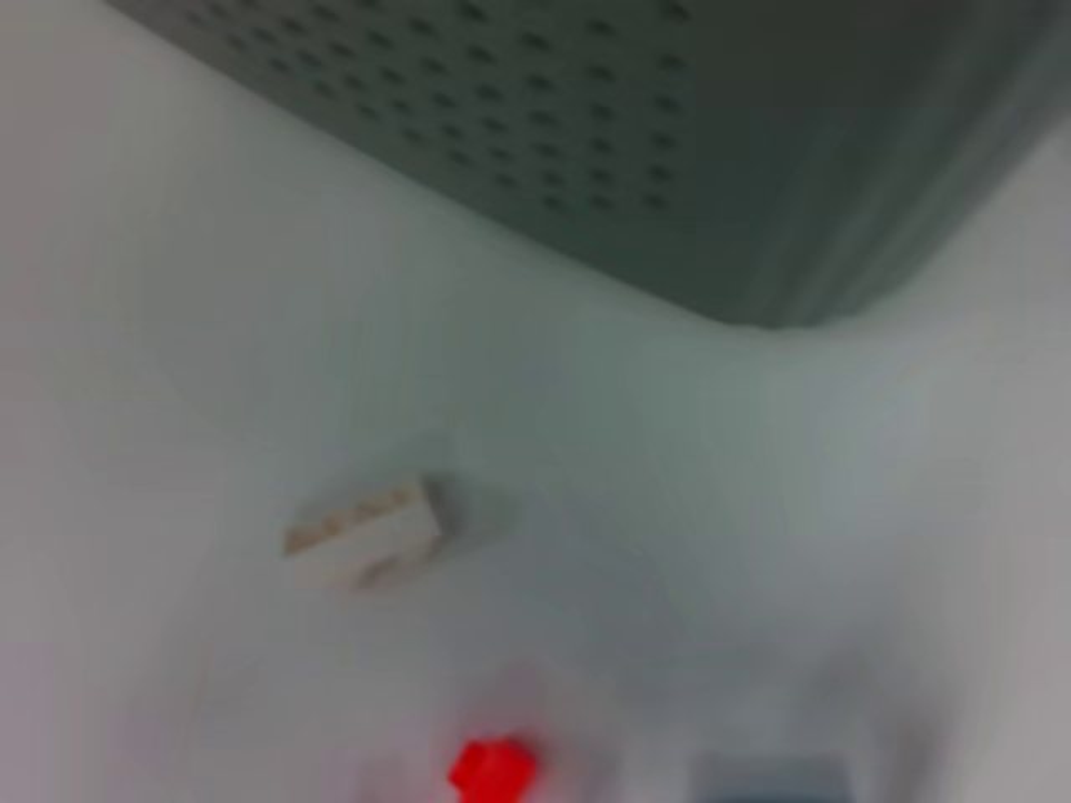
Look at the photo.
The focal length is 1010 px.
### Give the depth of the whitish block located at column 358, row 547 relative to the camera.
21.6 cm

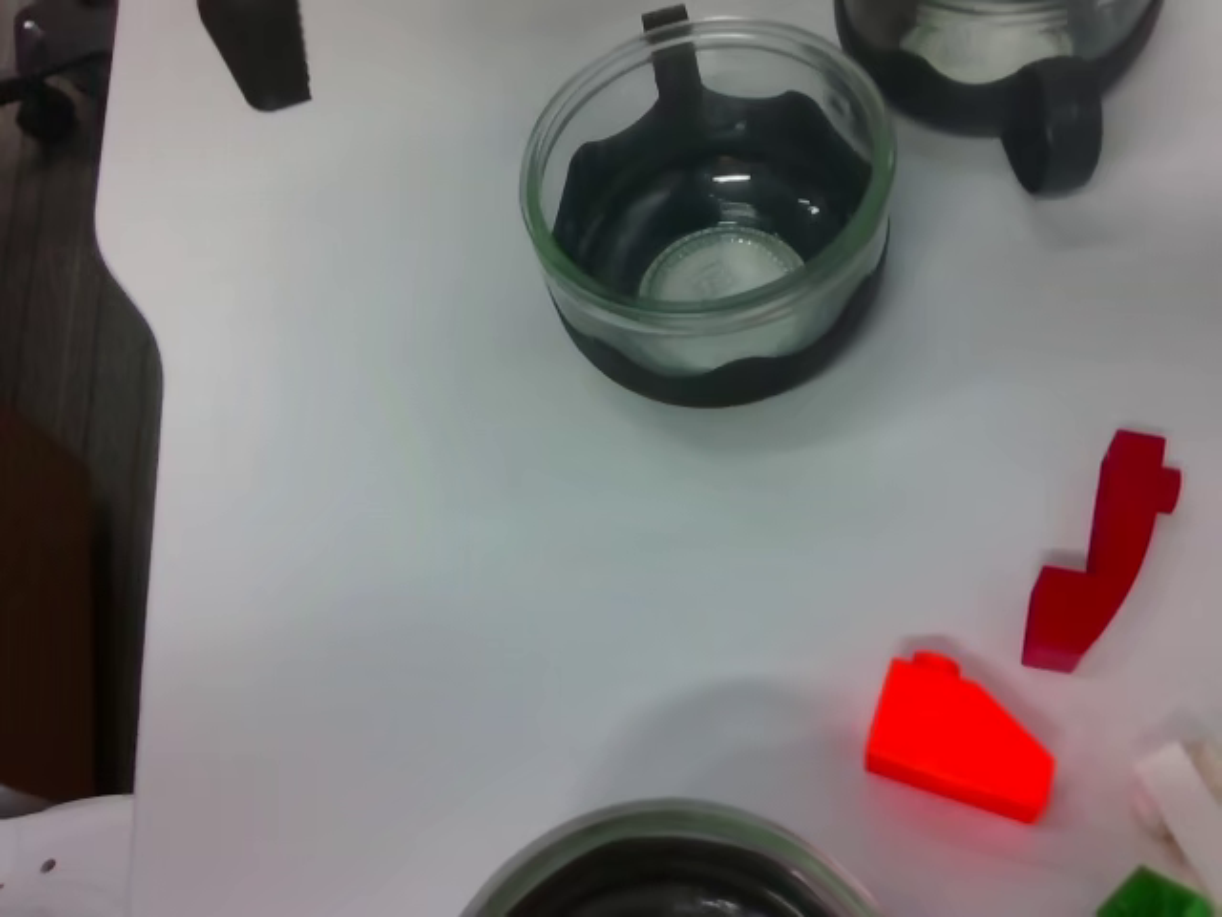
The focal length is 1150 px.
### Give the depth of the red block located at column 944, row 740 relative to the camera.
21.6 cm

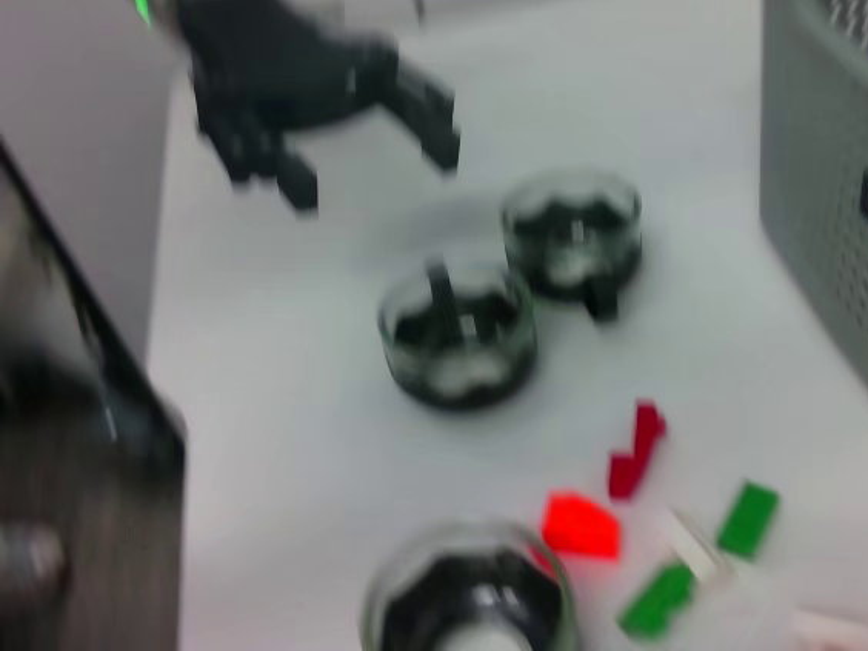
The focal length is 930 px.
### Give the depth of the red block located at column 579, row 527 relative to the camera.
39.7 cm

